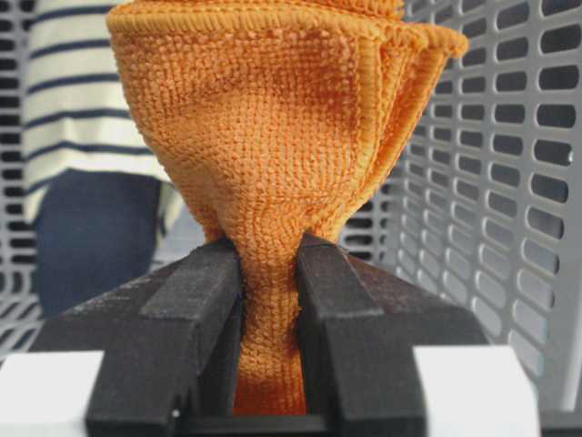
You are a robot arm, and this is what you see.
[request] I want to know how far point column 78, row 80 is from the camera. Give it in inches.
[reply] Its depth is about 11.7 inches.
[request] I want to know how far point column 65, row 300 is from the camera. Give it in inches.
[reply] Its depth is about 12.8 inches.
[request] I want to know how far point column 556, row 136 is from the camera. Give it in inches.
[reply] Its depth is about 9.6 inches.
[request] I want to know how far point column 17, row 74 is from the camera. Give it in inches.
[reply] Its depth is about 15.9 inches.
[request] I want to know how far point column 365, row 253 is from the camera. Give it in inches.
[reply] Its depth is about 18.3 inches.
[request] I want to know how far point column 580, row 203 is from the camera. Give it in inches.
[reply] Its depth is about 9.2 inches.
